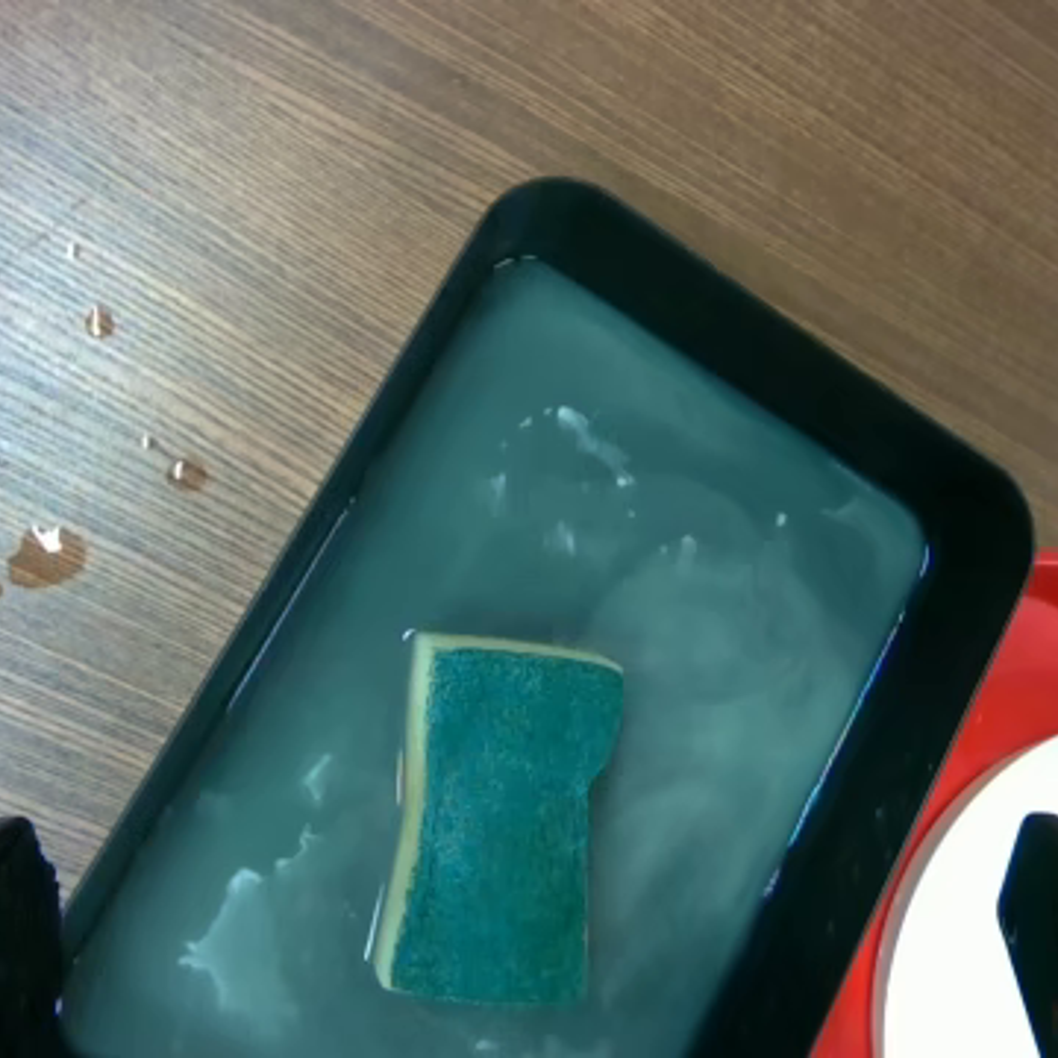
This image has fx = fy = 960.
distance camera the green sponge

24.9 centimetres

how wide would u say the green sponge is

4.9 centimetres

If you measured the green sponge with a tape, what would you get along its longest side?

9.1 centimetres

